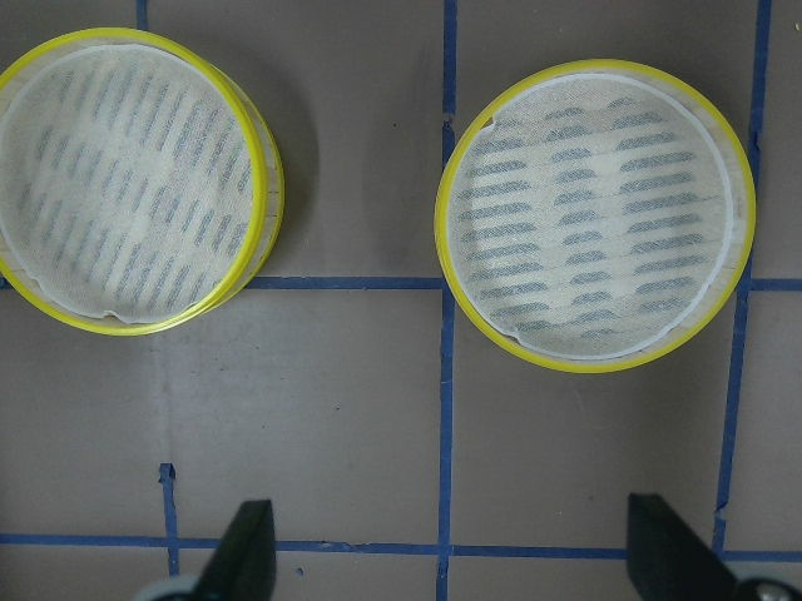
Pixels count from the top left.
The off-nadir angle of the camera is 9°.
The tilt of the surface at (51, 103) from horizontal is 24°.
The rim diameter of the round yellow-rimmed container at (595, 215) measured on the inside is 21 cm.
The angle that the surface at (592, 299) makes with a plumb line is 88°.
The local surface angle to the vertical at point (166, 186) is 89°.
